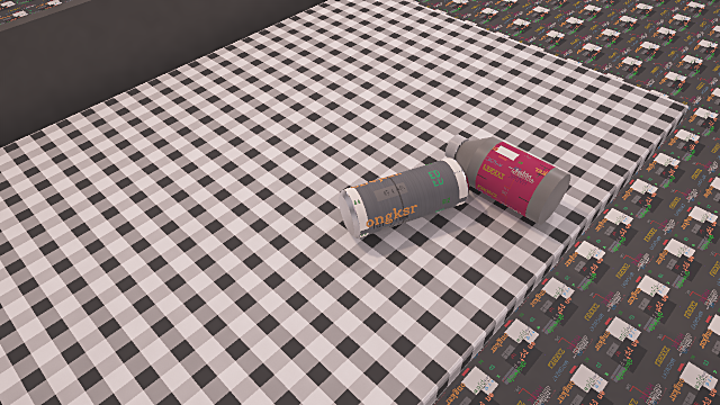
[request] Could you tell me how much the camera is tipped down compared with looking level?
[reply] About 46°.
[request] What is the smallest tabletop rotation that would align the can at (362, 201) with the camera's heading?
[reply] About 69°.
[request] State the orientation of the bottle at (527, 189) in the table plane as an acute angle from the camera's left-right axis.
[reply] About 44°.
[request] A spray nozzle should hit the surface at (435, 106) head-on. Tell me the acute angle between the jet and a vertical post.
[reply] About 0°.
